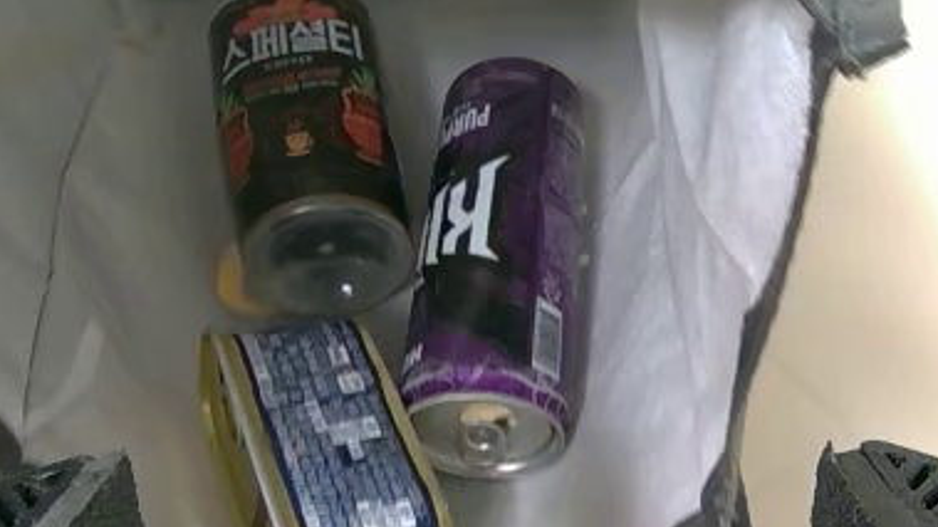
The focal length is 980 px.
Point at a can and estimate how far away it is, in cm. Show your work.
Position in the image: (340, 513)
Edges: (232, 494), (415, 443)
Span in the image = sqrt((415 - 232)**2 + (494 - 443)**2) = 190 px
True span ~ 5.5 cm
Depth = focal length * true span / span in the image = 980 * 5.5 / 190 = 28.4 cm
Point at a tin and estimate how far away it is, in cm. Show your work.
Position in the image: (295, 72)
Edges: (220, 149), (388, 119)
Span in the image = sqrt((388 - 220)**2 + (149 - 119)**2) = 171 px
True span ~ 6.1 cm
Depth = focal length * true span / span in the image = 980 * 6.1 / 171 = 35.0 cm
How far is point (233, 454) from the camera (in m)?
0.283
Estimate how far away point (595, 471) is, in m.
0.314
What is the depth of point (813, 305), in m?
0.370
